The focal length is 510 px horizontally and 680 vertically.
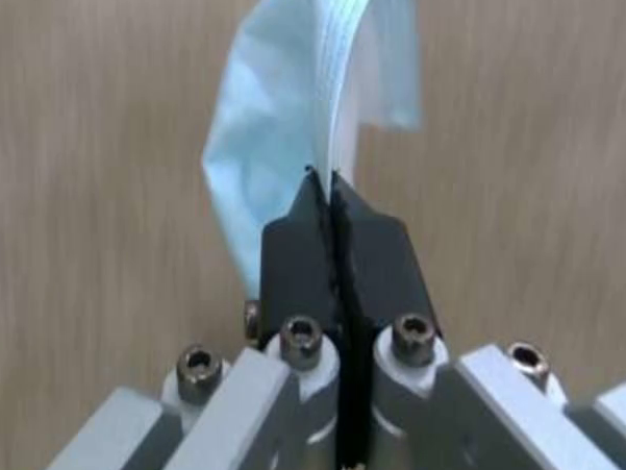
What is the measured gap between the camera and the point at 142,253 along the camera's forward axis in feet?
0.800

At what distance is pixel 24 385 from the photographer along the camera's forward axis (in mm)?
206

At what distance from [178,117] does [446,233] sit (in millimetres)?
164

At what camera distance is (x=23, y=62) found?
13.44 inches

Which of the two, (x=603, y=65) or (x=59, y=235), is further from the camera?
(x=603, y=65)

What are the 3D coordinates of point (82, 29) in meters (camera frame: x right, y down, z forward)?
(-0.173, -0.115, 0.364)

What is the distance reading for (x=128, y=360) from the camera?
0.212 metres

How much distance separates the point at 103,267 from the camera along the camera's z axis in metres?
0.239

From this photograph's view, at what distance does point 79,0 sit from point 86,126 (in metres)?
0.137

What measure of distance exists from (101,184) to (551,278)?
22.7cm

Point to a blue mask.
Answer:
[316, 115]

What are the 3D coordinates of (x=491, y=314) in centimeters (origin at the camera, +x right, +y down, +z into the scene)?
(7.5, 2.5, 22.2)

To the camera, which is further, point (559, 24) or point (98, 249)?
point (559, 24)

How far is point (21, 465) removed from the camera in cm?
18.8

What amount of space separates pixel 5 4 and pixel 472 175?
0.375 m

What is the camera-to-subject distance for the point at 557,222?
25.0 cm

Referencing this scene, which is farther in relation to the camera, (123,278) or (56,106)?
(56,106)

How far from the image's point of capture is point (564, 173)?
0.268m
